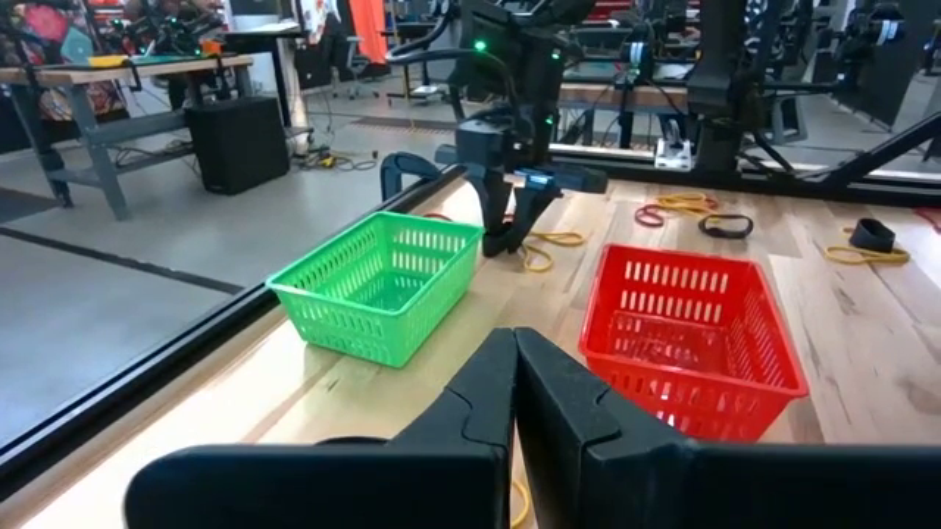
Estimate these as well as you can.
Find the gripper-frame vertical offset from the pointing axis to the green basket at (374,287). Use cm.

down: 10.9

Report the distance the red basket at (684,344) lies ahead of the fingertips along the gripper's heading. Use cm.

22.0

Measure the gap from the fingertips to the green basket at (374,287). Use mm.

342

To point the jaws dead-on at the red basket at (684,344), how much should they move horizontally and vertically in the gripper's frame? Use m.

right: 0.148, then down: 0.120

